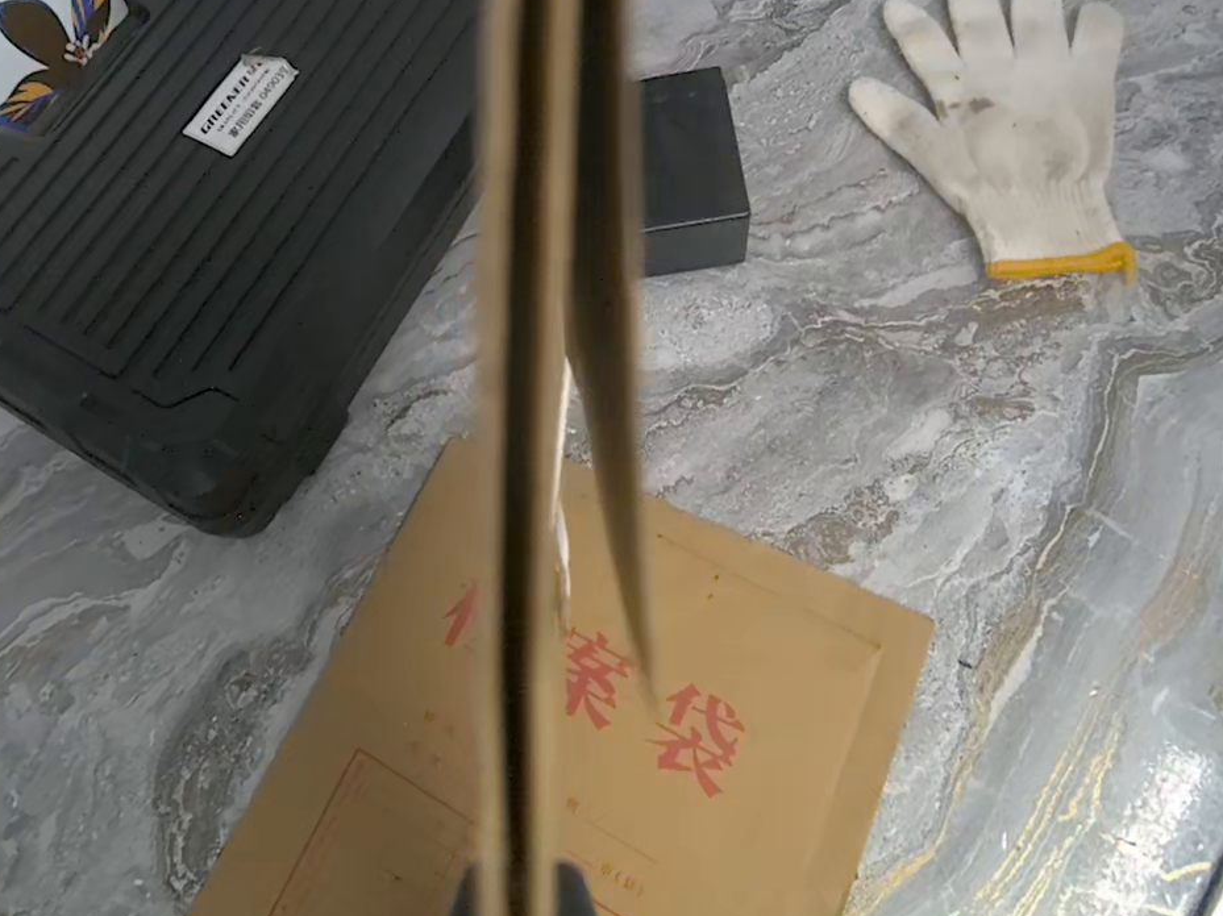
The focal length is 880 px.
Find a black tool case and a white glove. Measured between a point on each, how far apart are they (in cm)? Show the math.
Black tool case: pixel (159, 270), depth ≈ 46.0 cm
White glove: pixel (1011, 149), depth ≈ 50.3 cm
Gap across the image ≈ 47.2 cm
Depth gap = 50.3 - 46.0 = 4.3 cm
Distance = √(gap across the image² + depth gap²) = √(47.2² + 4.3²) = 47.4 cm
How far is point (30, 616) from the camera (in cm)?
47.6
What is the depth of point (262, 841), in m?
0.412
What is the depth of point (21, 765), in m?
0.445
